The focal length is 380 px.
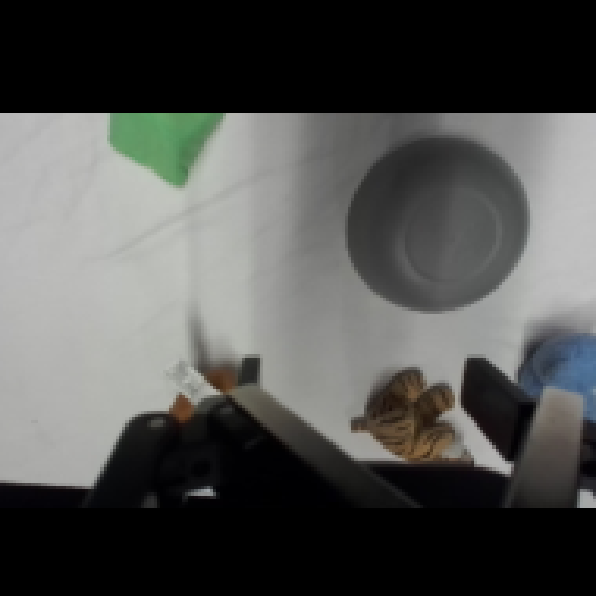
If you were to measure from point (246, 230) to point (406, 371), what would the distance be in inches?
9.51

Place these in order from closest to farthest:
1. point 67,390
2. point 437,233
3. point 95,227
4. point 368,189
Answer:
point 437,233 < point 368,189 < point 95,227 < point 67,390

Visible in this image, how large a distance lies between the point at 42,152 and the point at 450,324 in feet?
1.55

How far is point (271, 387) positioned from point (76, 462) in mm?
294

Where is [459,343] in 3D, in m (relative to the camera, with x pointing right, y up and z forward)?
(0.182, -0.052, 0.432)

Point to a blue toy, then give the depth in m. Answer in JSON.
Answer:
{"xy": [575, 365], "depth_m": 0.360}

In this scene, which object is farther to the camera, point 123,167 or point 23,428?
point 23,428

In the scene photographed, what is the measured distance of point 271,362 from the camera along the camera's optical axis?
1.466ft

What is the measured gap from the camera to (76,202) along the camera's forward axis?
0.41 meters

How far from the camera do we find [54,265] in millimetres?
426

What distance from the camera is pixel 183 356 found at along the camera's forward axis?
449mm

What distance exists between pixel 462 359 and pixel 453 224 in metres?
0.17

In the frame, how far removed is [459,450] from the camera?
44.9cm

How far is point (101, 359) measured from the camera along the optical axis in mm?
455

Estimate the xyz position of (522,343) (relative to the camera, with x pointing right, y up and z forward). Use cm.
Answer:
(25.0, -5.1, 43.0)

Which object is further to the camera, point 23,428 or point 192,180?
point 23,428

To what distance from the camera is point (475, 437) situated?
1.510ft

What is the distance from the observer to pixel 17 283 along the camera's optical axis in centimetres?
43.3
